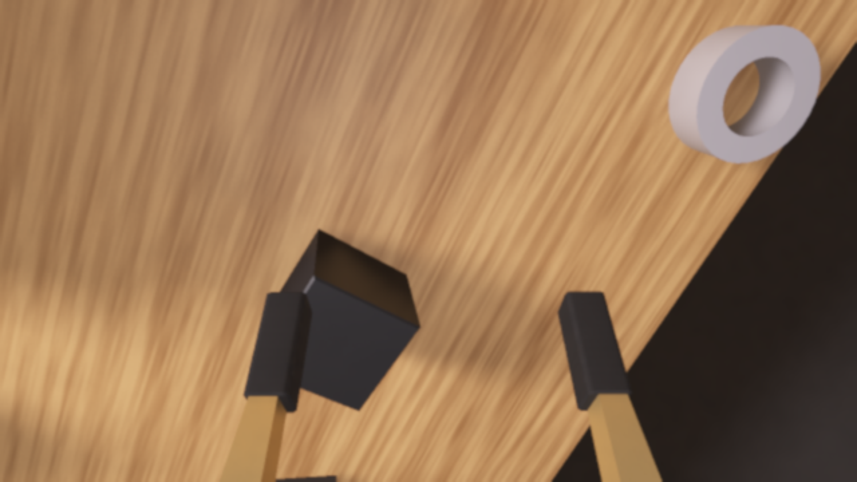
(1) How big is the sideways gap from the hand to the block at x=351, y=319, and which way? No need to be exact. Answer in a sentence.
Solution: I need to move sideways to line up with the block at x=351, y=319, and the move is 30 mm to the left.
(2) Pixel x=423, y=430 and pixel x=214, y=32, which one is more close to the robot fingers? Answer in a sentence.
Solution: For pixel x=423, y=430 versus pixel x=214, y=32, the item nearer the tool tip is pixel x=214, y=32.
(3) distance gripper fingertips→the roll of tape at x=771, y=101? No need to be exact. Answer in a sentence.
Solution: Measured at the fingertips, my distance to the roll of tape at x=771, y=101 is 189 mm.
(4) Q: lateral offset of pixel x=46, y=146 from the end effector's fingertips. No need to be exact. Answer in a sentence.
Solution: The off-center distance of pixel x=46, y=146 from the gripper centerline is 144 mm to the left.
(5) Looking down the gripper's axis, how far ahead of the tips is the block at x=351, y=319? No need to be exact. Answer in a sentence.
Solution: The block at x=351, y=319 lies ahead of the gripper tips, along the gripper axis, by 26 mm.
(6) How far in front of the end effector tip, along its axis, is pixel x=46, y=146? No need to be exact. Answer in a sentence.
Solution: Looking down the gripper's axis, the fingertips are behind pixel x=46, y=146 by 79 mm.
